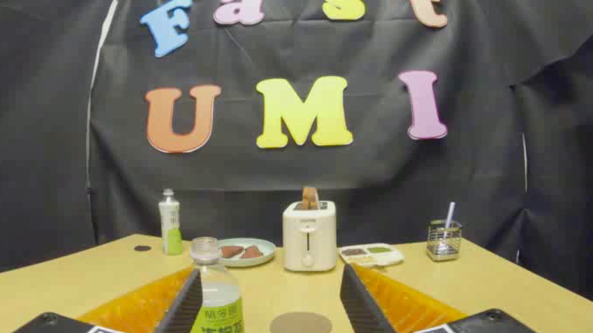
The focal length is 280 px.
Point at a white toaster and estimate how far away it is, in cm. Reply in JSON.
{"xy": [309, 236], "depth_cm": 60.2}
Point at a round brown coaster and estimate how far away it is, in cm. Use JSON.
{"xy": [301, 327], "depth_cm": 33.9}
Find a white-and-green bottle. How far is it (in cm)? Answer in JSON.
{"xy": [169, 223], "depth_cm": 72.6}
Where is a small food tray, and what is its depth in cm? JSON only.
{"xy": [372, 255], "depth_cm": 63.4}
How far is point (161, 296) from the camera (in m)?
0.105
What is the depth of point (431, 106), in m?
0.893
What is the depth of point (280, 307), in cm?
41.7
